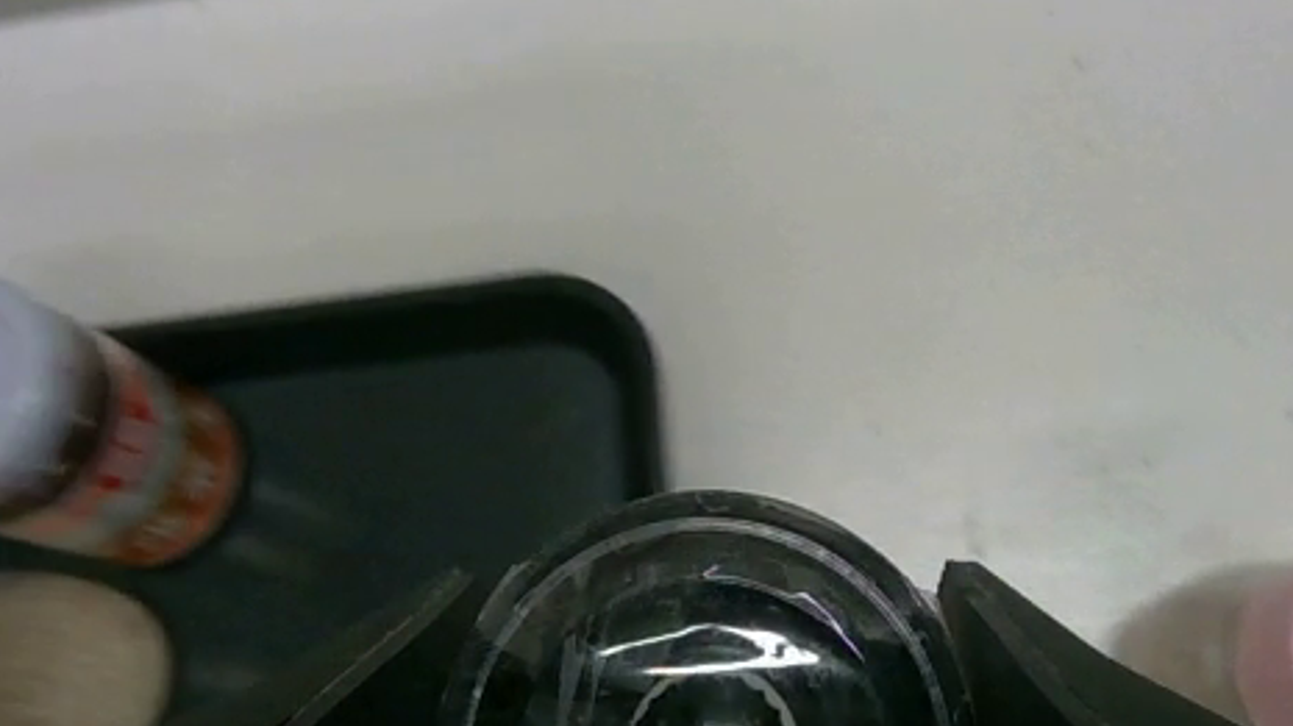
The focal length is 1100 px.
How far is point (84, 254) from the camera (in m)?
0.381
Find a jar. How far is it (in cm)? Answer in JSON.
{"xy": [9, 421], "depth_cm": 26.0}
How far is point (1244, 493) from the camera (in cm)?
33.0
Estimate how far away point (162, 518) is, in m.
0.321
